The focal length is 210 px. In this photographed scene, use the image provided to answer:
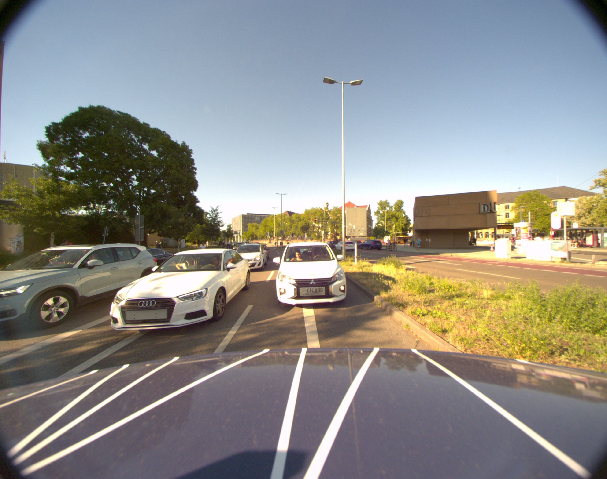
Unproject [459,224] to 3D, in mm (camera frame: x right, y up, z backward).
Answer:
(20677, 2339, -28436)

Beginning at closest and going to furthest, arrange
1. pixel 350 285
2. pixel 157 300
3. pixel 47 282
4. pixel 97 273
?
pixel 157 300
pixel 47 282
pixel 97 273
pixel 350 285

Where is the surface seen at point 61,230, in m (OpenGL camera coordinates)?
(-11.19, 0.52, -9.81)

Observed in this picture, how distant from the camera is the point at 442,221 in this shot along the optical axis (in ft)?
96.1

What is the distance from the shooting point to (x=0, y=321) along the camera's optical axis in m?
3.56

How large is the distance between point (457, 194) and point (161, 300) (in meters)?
34.6

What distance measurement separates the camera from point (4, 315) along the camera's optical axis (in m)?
3.59

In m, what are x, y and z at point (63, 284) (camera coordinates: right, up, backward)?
(-5.03, -0.89, -4.45)

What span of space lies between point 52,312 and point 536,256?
72.5 ft

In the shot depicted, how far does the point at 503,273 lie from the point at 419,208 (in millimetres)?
22853

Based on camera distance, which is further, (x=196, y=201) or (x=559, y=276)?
(x=196, y=201)

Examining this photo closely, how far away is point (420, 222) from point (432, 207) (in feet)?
8.06

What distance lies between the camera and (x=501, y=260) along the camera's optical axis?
46.5ft

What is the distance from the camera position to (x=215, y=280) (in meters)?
4.56

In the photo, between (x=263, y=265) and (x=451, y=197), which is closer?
(x=263, y=265)

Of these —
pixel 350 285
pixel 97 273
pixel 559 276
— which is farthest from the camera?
pixel 559 276

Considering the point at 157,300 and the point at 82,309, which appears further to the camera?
the point at 82,309

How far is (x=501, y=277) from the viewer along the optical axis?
8.88 meters

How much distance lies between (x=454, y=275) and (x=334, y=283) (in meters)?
8.08

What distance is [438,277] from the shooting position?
940cm

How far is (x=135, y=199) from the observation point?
26.2 m

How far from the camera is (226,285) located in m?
4.81

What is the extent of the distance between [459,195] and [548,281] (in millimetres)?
24620
